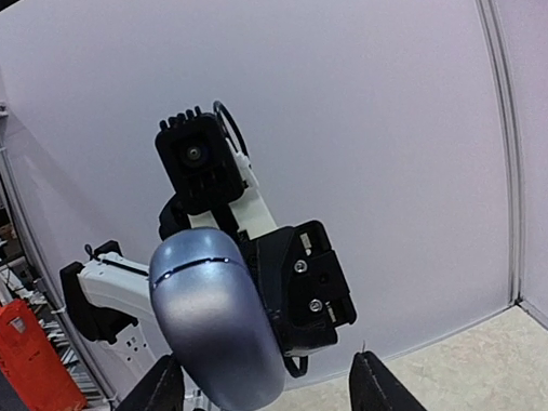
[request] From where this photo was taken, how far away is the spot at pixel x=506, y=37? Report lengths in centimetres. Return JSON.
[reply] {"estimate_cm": 57.9}
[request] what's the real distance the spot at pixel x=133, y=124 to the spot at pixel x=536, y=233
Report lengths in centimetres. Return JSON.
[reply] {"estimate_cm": 85.5}
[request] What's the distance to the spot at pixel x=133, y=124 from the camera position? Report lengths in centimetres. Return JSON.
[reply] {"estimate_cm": 61.4}
